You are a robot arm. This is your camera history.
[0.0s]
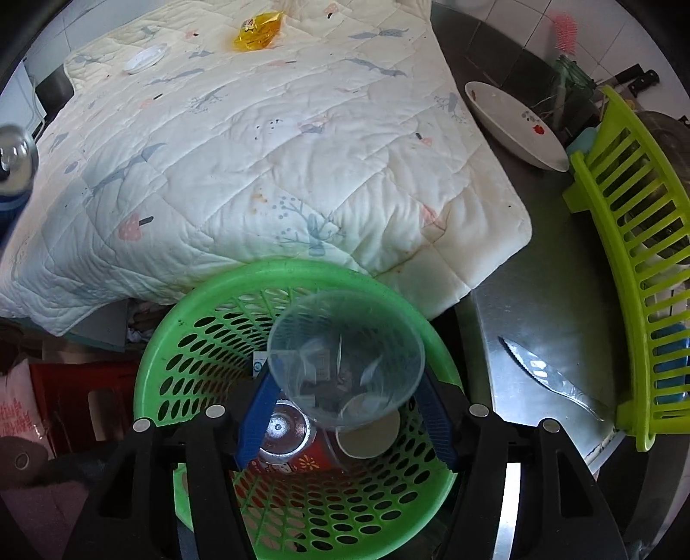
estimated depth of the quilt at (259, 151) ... 0.185 metres
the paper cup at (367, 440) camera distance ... 0.252 metres
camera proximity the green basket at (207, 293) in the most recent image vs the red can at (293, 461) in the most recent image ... The green basket
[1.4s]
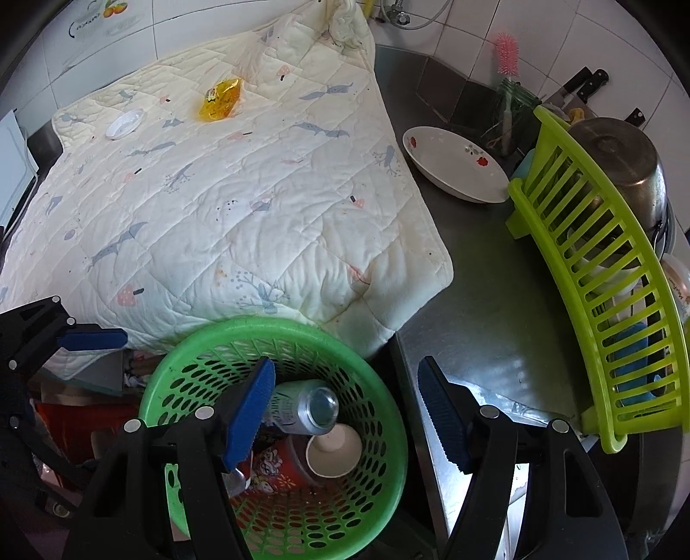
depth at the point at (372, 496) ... 0.215 metres
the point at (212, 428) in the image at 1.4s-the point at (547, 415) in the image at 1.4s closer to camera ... The point at (212, 428) in the image at 1.4s
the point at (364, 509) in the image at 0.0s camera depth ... 0.199 metres
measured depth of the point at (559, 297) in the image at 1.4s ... 0.289 metres
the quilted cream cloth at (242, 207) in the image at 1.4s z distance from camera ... 0.262 metres
